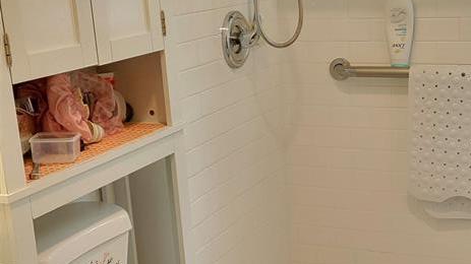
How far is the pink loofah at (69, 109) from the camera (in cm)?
171.4
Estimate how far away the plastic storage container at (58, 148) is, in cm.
165.5
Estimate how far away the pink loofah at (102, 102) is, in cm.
190.7
